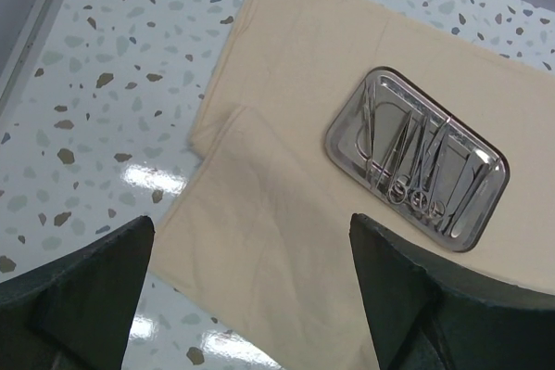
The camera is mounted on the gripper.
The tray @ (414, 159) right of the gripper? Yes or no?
Yes
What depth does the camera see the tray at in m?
0.486
